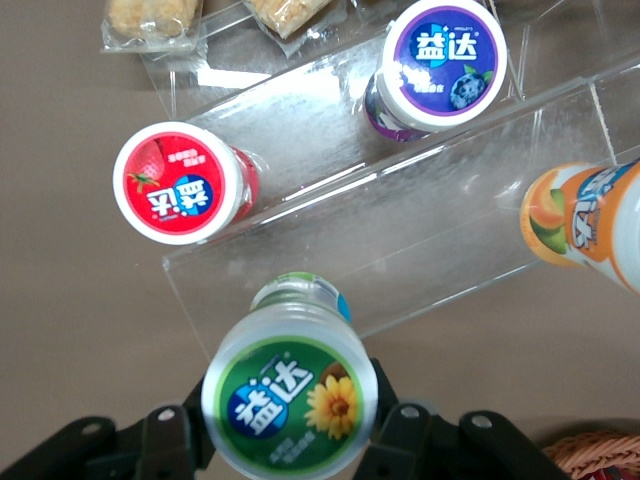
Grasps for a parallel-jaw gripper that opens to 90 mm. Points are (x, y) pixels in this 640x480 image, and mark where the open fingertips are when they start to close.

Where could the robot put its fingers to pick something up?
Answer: [[194, 259], [199, 110]]

